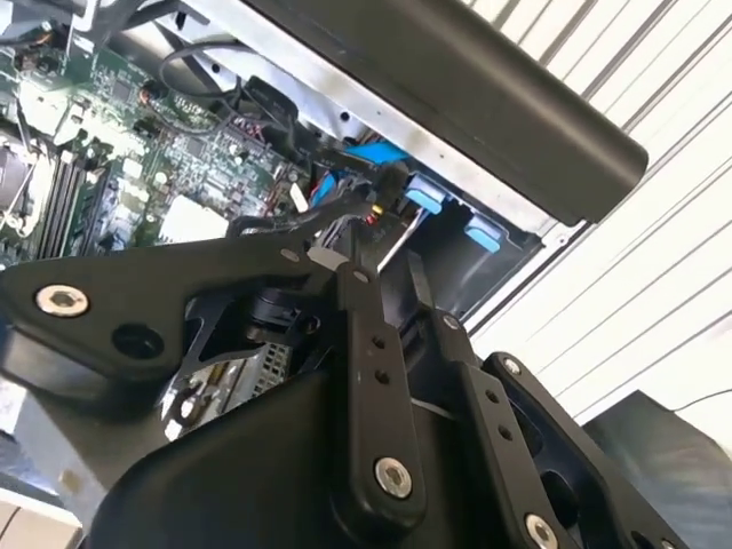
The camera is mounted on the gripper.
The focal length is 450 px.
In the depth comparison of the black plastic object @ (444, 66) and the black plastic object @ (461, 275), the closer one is the black plastic object @ (444, 66).
